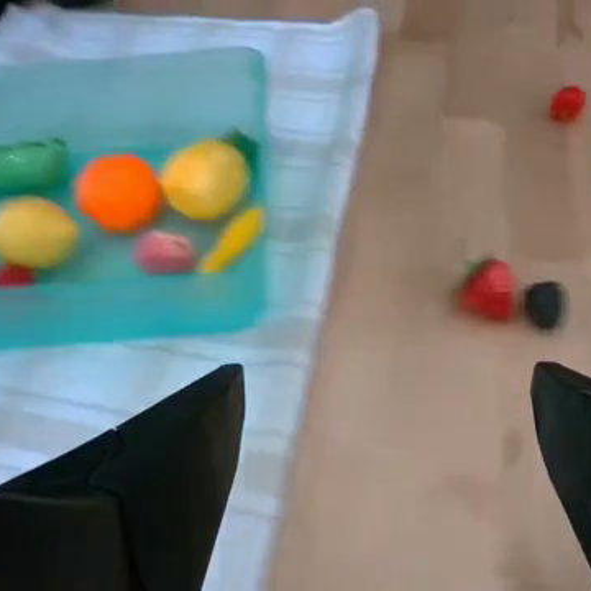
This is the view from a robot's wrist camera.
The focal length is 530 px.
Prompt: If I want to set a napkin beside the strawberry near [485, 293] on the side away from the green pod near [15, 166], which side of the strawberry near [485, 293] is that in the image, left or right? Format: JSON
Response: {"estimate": "right"}

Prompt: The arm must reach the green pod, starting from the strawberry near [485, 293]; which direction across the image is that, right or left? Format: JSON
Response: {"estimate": "left"}

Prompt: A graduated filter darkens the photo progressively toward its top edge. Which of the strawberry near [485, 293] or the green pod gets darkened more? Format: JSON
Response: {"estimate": "the green pod"}

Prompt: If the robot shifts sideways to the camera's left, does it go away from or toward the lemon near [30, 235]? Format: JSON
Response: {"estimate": "toward"}

